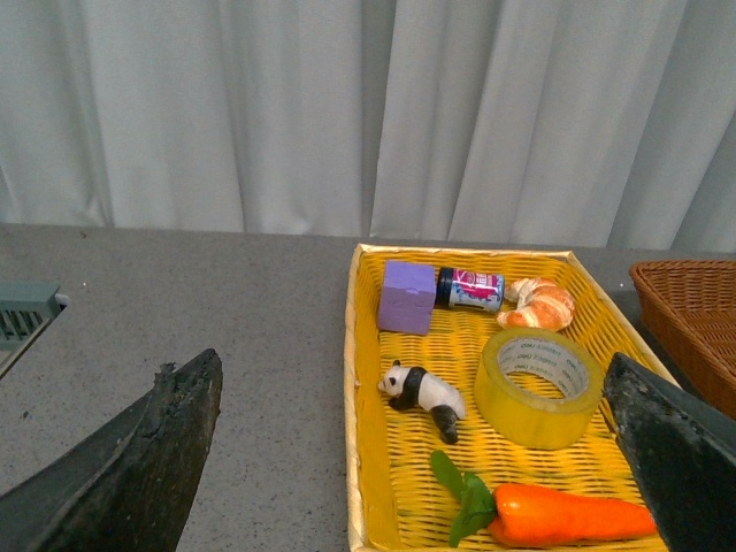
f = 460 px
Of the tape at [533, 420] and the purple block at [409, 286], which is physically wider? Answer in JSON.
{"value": "tape"}
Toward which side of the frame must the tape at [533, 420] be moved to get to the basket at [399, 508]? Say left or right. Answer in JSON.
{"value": "left"}
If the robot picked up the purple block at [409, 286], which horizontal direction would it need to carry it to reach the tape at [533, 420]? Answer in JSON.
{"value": "right"}
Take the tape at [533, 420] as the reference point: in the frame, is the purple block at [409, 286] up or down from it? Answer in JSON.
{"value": "up"}
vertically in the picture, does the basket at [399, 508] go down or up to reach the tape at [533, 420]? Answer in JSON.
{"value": "up"}
